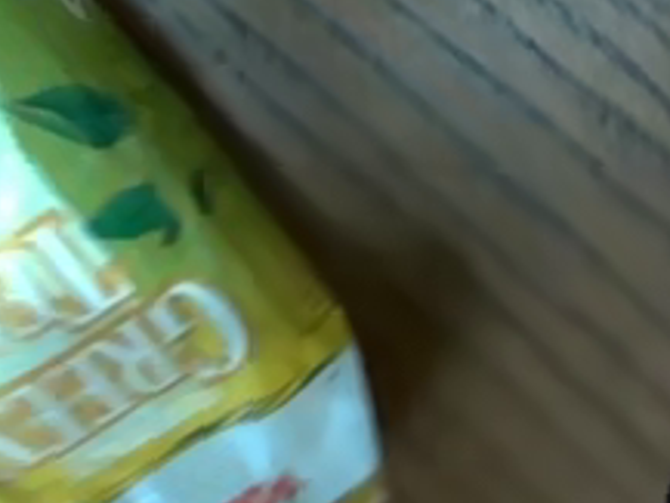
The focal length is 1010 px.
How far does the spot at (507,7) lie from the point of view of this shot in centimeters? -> I'd say 16.3 centimeters.
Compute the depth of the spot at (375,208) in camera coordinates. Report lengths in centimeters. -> Roughly 17.1 centimeters.
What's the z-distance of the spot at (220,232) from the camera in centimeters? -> The camera is 13.8 centimeters from the spot at (220,232).
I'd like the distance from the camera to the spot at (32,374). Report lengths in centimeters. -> Somewhere near 13.2 centimeters.
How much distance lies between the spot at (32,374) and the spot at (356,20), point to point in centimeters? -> About 7.6 centimeters, straight-line.
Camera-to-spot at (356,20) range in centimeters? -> Close to 16.3 centimeters.
